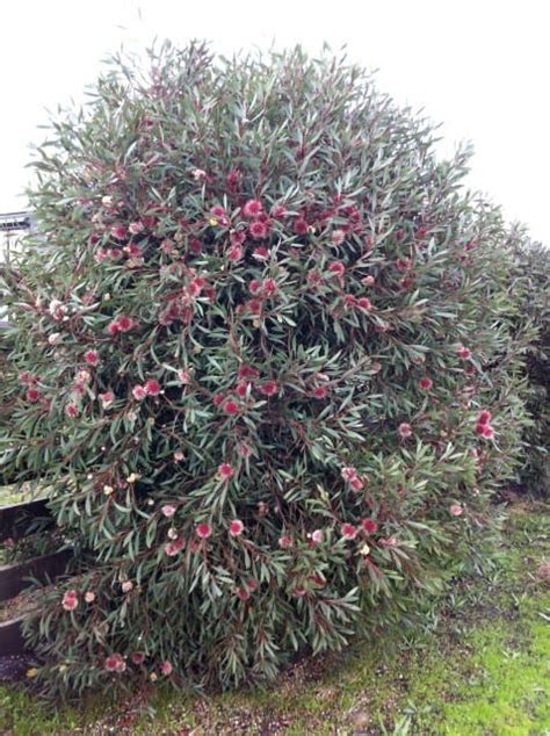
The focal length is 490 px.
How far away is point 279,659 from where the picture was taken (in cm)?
171

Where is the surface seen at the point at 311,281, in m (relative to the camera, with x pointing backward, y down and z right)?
(-1.51, -0.26, 0.11)

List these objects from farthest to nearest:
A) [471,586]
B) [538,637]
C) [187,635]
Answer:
[471,586] > [538,637] > [187,635]

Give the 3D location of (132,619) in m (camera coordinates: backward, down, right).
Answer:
(-1.66, 0.85, -0.48)

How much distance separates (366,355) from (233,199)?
661 millimetres

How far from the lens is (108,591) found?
1.67m

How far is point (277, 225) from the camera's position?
1.50 meters

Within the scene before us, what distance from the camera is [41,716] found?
1691mm

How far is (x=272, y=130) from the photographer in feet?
5.42

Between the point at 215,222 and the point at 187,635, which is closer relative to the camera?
the point at 215,222

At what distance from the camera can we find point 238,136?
1.53 meters

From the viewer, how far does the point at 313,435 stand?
1.53 metres

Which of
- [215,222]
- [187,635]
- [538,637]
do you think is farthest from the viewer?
[538,637]

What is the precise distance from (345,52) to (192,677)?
7.49 feet

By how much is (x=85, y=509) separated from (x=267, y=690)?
3.14 feet

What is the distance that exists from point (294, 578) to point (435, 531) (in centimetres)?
51

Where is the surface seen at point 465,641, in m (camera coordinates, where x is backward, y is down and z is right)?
(-2.20, 1.22, 0.85)

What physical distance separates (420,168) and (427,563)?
59.1 inches

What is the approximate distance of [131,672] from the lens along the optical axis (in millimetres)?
1724

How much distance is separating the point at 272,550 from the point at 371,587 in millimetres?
339

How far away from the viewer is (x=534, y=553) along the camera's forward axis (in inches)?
123

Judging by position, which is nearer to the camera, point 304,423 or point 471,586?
point 304,423

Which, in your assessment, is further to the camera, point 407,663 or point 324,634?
point 407,663
